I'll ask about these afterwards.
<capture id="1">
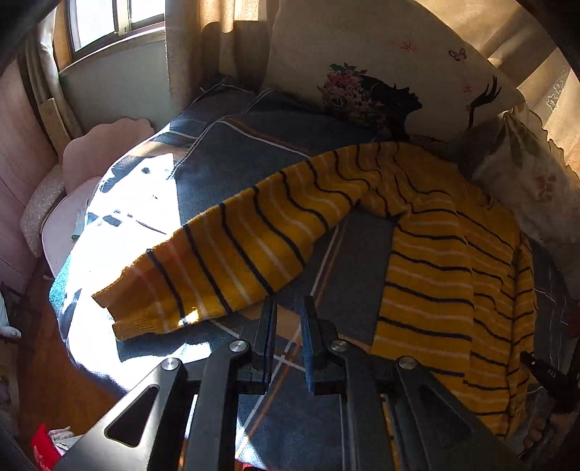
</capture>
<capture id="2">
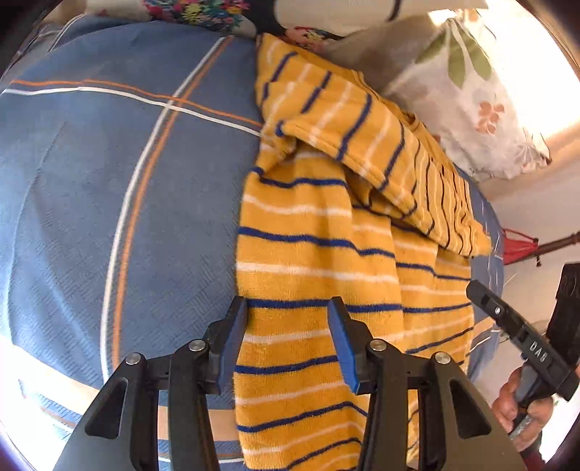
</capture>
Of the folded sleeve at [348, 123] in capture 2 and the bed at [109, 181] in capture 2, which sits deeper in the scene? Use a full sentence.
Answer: Of the folded sleeve at [348, 123] in capture 2 and the bed at [109, 181] in capture 2, the camera is farther from the folded sleeve.
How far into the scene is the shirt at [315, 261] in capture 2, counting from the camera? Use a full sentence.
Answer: Seen from the camera, the shirt at [315, 261] in capture 2 lies at a depth of 13.7 cm.
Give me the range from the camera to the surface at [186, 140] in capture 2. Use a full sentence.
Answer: Along the camera's viewing axis, the surface at [186, 140] in capture 2 is 12.6 cm out.
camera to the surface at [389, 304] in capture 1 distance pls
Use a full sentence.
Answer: The surface at [389, 304] in capture 1 has a depth from the camera of 21.2 cm.
